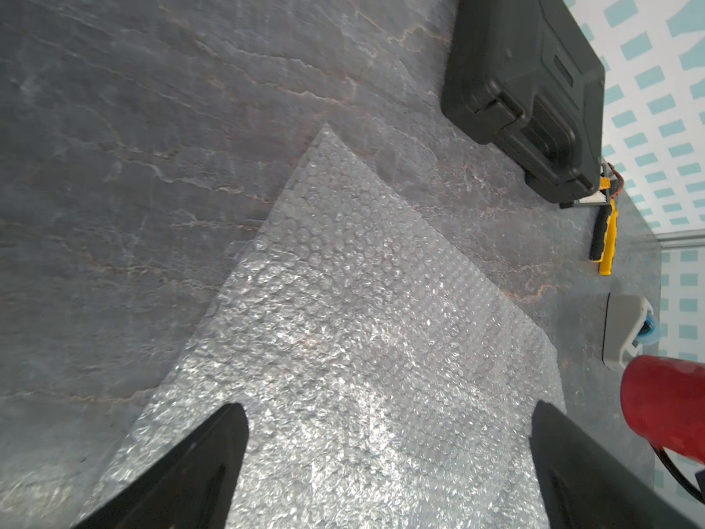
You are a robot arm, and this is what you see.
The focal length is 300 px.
If I drew a straight line from the surface at (292,38) to the surface at (558,185), how long would it be? Answer: The real-world distance between the surface at (292,38) and the surface at (558,185) is approximately 12.7in.
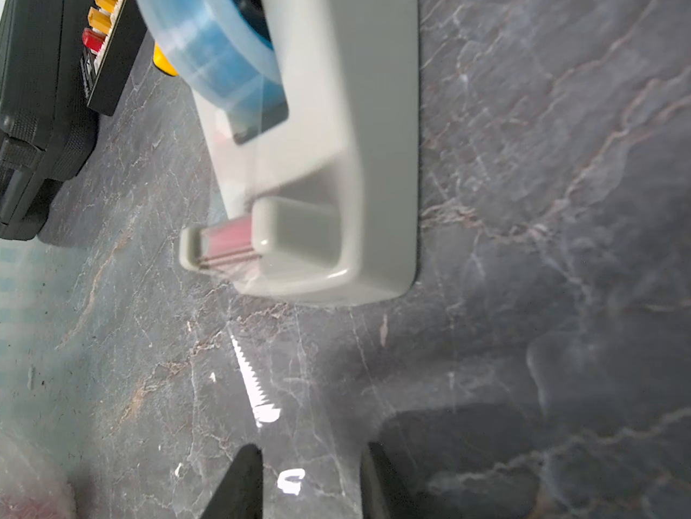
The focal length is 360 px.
If I drew a straight line from the surface at (52,95) to the surface at (674,194), how long would it be? Answer: The real-world distance between the surface at (52,95) and the surface at (674,194) is approximately 15.2in.
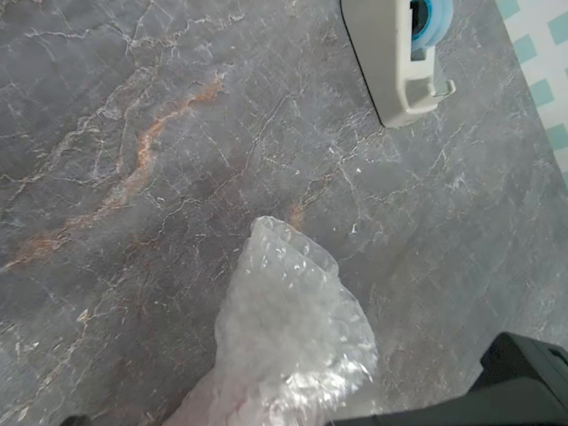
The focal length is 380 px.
If I drew a straight line from the surface at (146,216) to the surface at (425,355), how long would it be? Answer: The real-world distance between the surface at (146,216) and the surface at (425,355) is approximately 9.6in.
